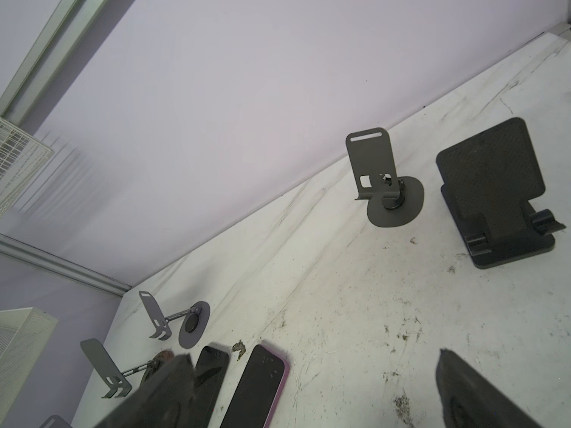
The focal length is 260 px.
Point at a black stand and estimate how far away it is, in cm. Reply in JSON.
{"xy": [497, 197], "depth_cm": 22.6}
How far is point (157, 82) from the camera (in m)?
0.409
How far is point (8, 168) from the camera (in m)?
0.487
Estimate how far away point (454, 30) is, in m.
0.391
